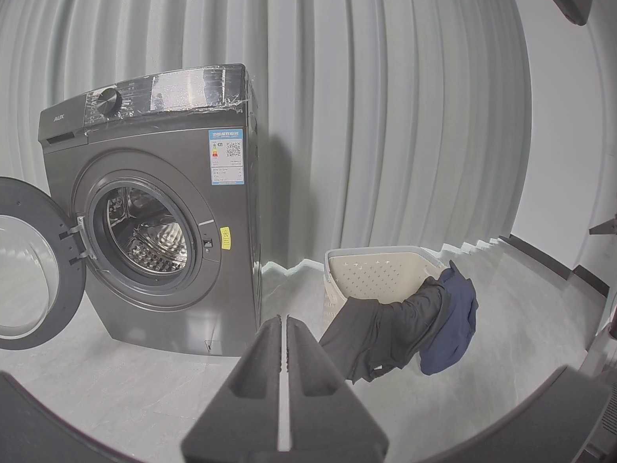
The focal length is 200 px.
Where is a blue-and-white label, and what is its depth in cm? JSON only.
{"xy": [225, 142], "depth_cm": 38.2}
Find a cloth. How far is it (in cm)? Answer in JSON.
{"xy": [372, 338], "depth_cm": 40.8}
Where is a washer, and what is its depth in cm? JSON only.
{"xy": [146, 223], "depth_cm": 75.6}
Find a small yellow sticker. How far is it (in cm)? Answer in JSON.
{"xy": [225, 229], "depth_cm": 44.4}
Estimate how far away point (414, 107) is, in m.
0.868
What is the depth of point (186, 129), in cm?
36.7
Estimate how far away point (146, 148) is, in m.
0.376
